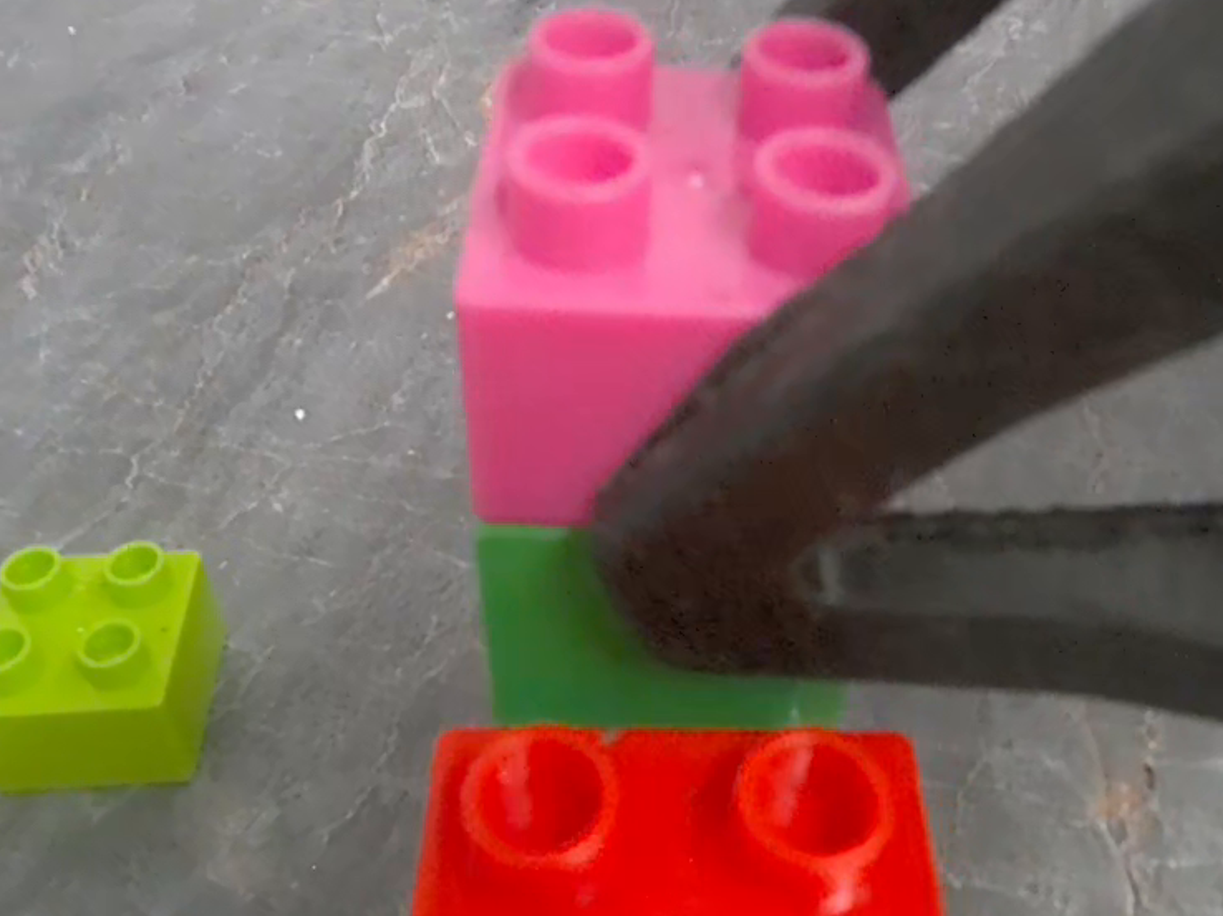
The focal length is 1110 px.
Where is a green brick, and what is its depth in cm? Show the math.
Position in the image: (98, 651)
Opposite edges: (81, 557), (89, 787)
Apparent size = √((89 − 81)² + (787 − 557)²) = 230 px
True size ≈ 3.6 cm
Depth = focal length × true size ÷ apparent size = 1110 × 3.6 ÷ 230 = 17.4 cm
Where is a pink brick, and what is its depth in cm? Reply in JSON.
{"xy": [572, 347], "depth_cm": 7.3}
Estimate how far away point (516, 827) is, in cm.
6.8
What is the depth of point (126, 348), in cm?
25.9
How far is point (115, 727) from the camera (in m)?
0.171
